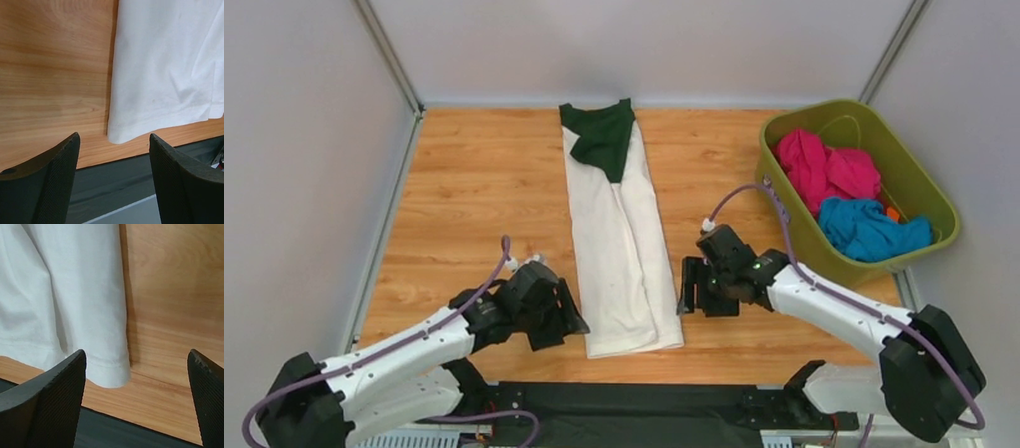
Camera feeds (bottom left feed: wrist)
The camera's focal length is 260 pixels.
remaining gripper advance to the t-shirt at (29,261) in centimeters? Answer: 6.8
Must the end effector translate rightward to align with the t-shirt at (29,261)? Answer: nope
